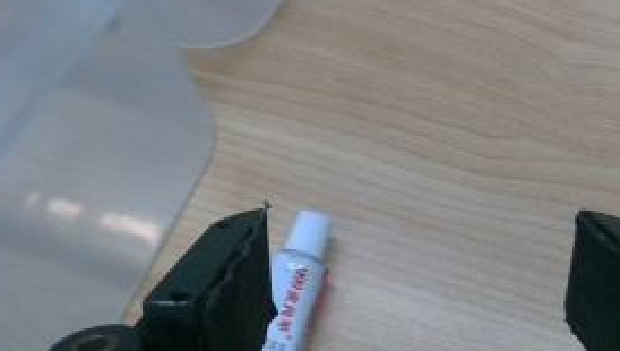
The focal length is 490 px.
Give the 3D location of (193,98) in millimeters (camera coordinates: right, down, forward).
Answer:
(-51, -34, 233)

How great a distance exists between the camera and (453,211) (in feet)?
0.635

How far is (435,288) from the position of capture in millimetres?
180

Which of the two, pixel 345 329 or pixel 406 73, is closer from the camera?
pixel 345 329

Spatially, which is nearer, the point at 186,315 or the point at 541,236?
the point at 186,315

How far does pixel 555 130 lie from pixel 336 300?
12.1 cm

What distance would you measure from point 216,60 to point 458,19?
119mm

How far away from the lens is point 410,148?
20.9 cm

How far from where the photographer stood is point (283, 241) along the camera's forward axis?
19.6 cm

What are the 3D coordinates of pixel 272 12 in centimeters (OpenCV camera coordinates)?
(-1.7, -8.0, 25.4)

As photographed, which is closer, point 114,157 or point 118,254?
point 118,254

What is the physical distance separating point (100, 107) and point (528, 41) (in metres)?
0.200

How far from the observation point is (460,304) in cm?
17.6

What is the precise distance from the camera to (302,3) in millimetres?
256

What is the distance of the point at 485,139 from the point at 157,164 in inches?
5.54

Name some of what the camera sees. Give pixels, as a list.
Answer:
- tube [277,336]

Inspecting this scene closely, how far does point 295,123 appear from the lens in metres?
0.222

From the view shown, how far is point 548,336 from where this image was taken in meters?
0.166
